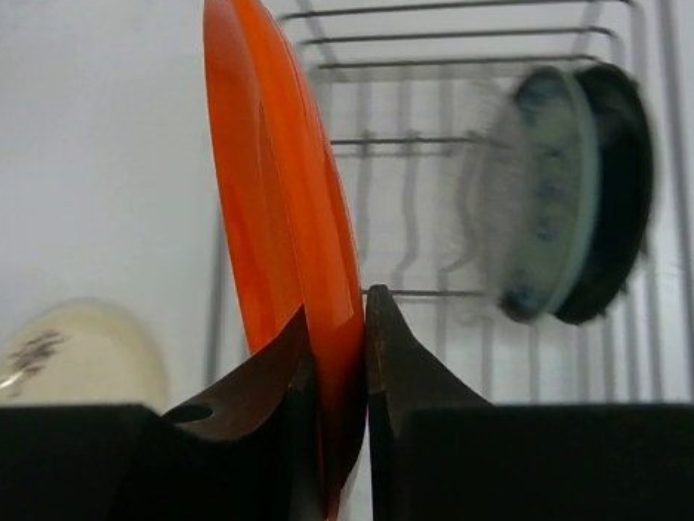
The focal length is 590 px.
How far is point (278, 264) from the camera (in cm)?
20.7
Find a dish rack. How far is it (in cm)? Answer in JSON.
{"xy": [397, 37], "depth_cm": 46.2}
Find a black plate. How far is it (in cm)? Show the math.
Position in the image: (611, 92)
Opposite edges: (599, 314), (620, 70)
Span in pixels = sqrt((620 - 599)^2 + (314 - 70)^2) = 245 px
True span ≈ 12.5 cm
Depth = focal length * true span / span in pixels = 590 * 12.5 / 245 = 30.1 cm
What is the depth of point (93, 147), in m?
0.49
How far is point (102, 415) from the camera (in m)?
0.03
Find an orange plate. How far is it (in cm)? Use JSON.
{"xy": [302, 227], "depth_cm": 10.8}
